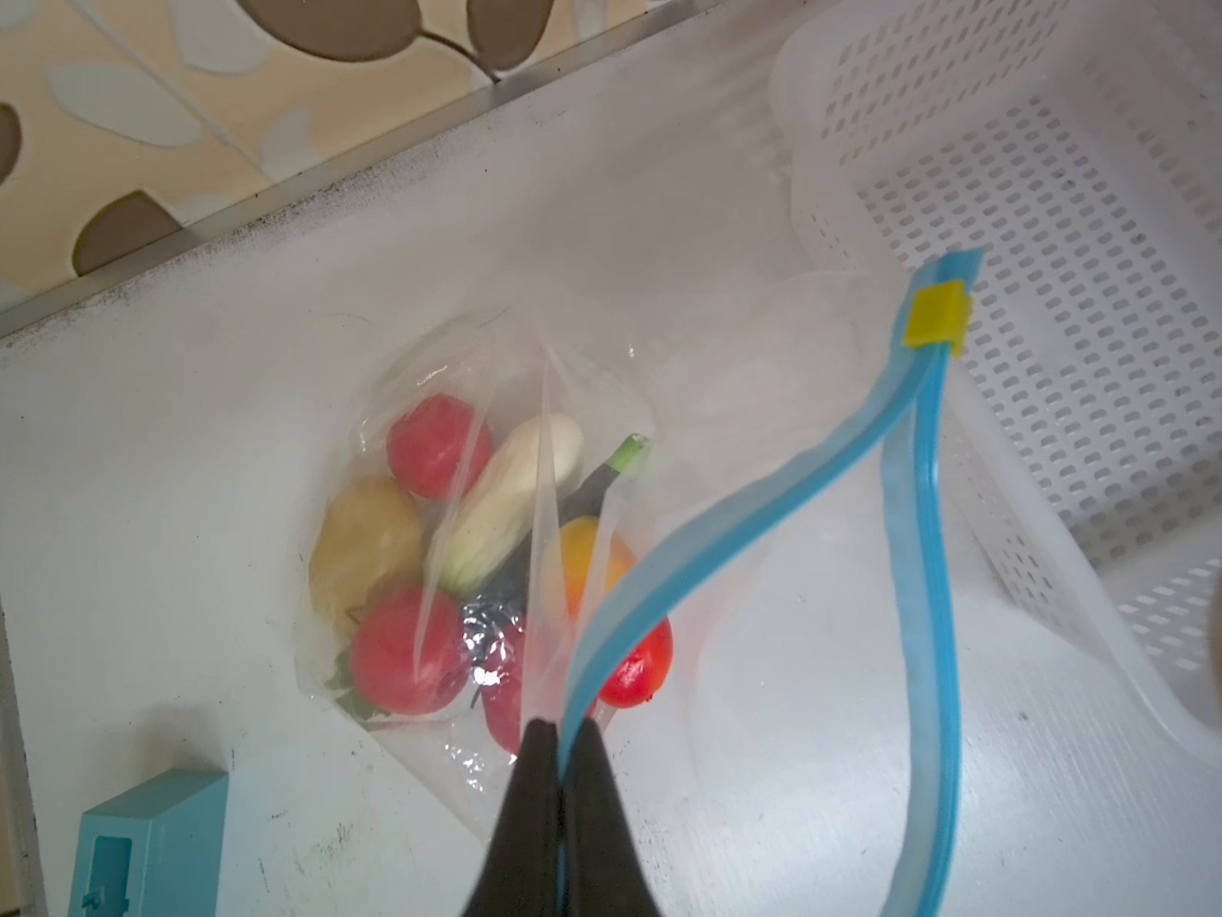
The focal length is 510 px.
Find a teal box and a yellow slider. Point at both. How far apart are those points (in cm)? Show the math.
Teal box: at (150, 842), depth ≈ 27.5 cm
Yellow slider: at (936, 315), depth ≈ 11.0 cm
Gap across the image ≈ 37.8 cm
Depth gap = 27.5 − 11.0 = 16.5 cm
Distance = √(gap across the image² + depth gap²) = √(37.8² + 16.5²) = 41.2 cm
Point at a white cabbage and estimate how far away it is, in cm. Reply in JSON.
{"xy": [516, 498], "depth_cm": 28.1}
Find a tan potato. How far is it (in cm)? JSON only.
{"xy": [363, 540], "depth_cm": 29.3}
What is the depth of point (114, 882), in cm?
28.2
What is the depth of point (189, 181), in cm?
38.6
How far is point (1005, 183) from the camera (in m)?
0.328
